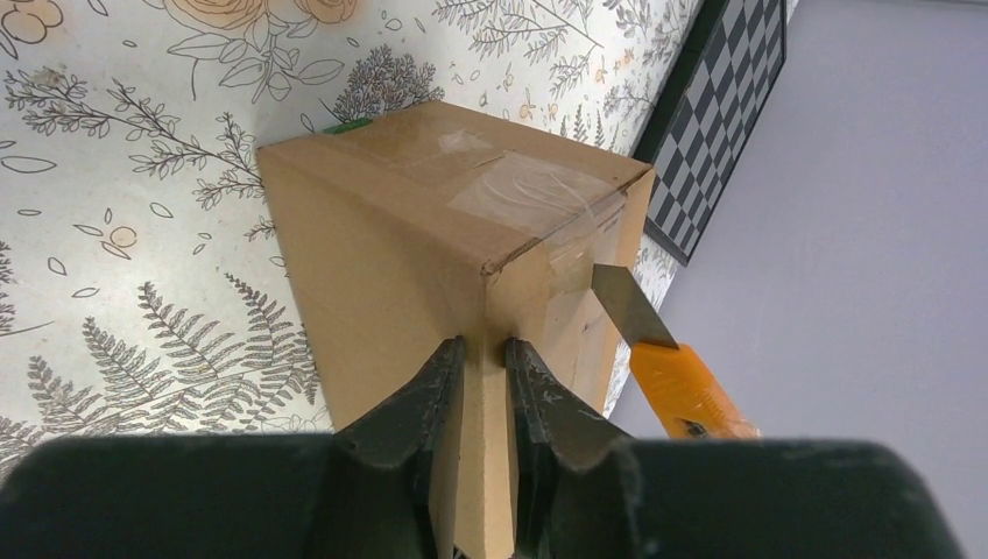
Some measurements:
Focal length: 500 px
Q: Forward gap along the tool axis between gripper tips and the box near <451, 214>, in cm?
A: About 2.9 cm.
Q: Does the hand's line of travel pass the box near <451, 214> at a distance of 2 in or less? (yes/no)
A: Yes.
